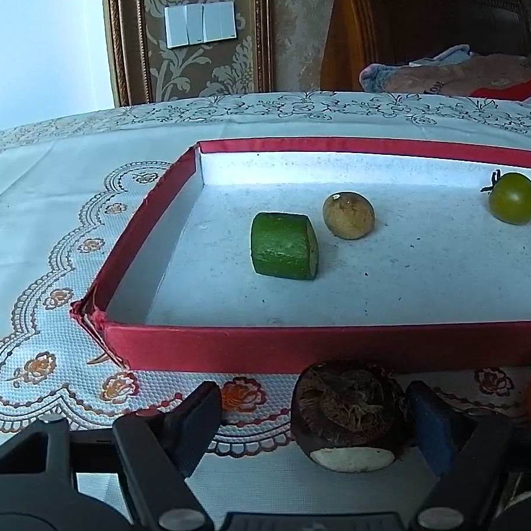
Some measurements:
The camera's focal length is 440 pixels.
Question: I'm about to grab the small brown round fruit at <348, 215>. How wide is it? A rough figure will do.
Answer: About 1 in.

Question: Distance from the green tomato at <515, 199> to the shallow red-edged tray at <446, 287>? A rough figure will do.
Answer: About 4 in.

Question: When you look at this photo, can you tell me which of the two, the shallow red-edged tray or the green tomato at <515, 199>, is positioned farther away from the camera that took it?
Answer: The green tomato.

